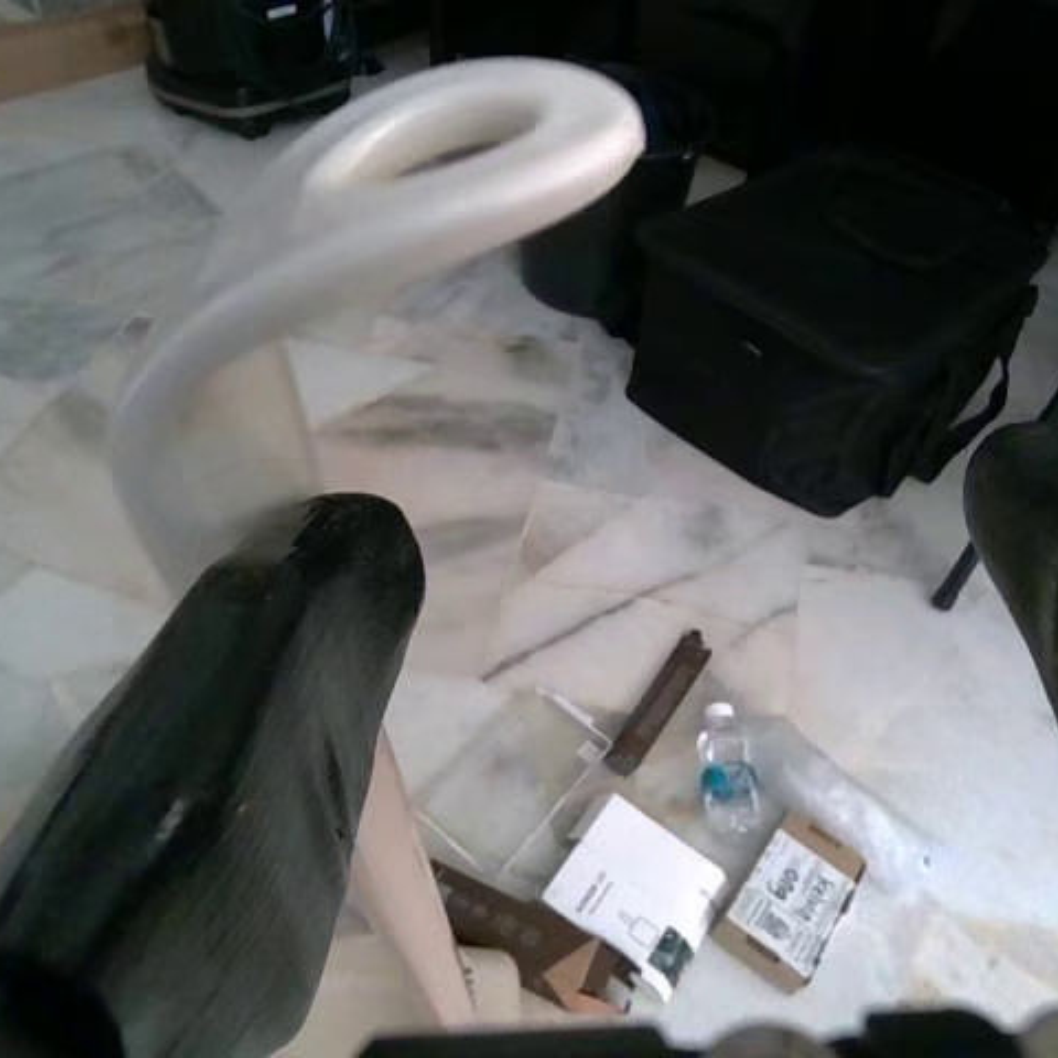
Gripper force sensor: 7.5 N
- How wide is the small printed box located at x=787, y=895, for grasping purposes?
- 8.1 cm.
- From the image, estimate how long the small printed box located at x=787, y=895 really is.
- 12.7 cm.
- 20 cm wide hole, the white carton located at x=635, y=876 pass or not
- Yep.
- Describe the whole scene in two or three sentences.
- A pale marble-patterned floor is scattered with small boxes, a clear plastic bottle and other packaging. A large black bag and other dark items stand towards the back. A blurry white looped object and a dark rounded object fill much of the left side.
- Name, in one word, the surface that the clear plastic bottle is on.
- Floor
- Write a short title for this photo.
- Cluttered marble floor with bags and boxes
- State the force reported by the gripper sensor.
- The gripper force sensor reads 7.5 N.
